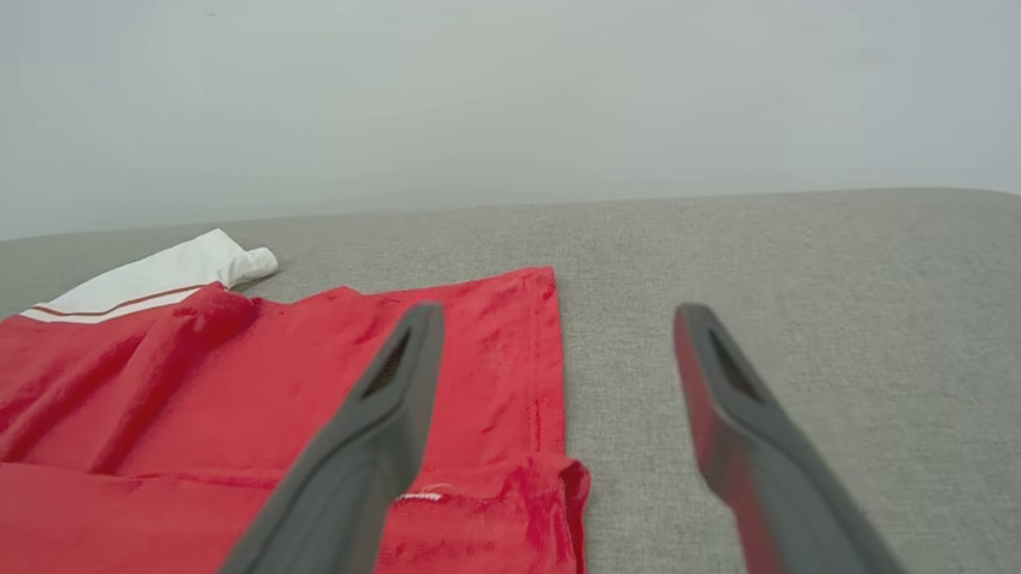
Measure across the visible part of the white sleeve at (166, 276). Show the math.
True size ≈ 15.2 cm
Edges: (33, 319), (246, 251)
Apparent size = √((246 - 33)² + (319 - 251)²) = 224 px
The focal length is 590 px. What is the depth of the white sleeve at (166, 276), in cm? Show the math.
Distance from the camera = focal length · true size / apparent size = 590 · 15.2 / 224 = 40.0 cm
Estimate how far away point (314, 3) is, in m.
0.594
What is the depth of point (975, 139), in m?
0.605
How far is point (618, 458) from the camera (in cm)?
26.5
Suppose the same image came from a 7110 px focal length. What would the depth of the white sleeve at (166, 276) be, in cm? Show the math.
Distance from the camera = focal length · true size / apparent size = 7110 · 15.2 / 224 = 482.5 cm
